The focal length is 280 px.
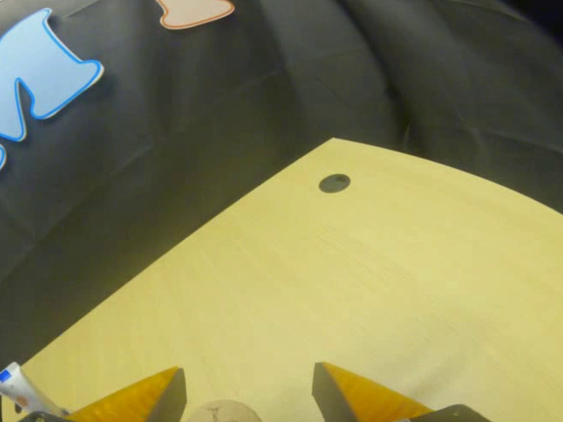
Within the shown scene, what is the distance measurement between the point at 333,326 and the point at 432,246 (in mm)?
154

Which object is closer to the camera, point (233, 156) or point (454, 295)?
point (454, 295)

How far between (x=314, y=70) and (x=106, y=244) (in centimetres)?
59.5

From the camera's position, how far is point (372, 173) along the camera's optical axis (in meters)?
0.46

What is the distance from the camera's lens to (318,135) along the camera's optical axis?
62.1 centimetres

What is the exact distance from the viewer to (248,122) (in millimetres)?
522

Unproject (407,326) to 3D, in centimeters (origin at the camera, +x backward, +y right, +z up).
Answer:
(-22.4, 12.3, -11.2)

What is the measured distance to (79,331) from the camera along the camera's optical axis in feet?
1.41

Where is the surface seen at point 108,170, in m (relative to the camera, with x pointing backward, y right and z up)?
(-0.414, -0.286, 0.095)

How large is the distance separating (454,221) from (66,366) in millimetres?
718

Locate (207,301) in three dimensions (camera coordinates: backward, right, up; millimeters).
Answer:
(-357, -101, -138)

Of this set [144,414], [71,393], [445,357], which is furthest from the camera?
[71,393]

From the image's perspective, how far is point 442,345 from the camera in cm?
19.2

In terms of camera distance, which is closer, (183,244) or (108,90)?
(108,90)

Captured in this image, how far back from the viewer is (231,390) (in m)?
0.23

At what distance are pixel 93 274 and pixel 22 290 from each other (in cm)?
18.7

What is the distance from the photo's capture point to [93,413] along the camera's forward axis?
0.199 feet

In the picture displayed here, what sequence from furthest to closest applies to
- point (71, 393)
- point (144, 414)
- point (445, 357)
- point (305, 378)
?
point (71, 393)
point (305, 378)
point (445, 357)
point (144, 414)

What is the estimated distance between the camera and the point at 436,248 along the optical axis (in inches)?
11.25

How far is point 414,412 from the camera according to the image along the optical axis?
0.07m

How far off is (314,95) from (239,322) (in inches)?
21.11

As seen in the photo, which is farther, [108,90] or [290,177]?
[290,177]

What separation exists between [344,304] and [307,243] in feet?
0.41
